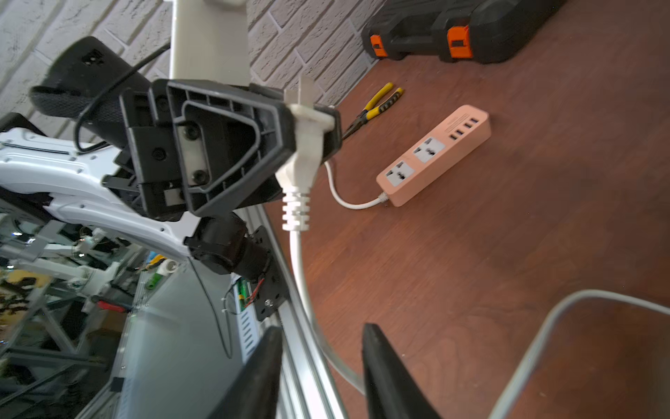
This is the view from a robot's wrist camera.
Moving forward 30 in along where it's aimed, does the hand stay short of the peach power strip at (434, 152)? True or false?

False

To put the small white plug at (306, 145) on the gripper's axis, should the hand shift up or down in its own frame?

Up

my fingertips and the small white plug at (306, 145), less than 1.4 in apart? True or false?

False

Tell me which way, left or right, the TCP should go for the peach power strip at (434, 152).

Right

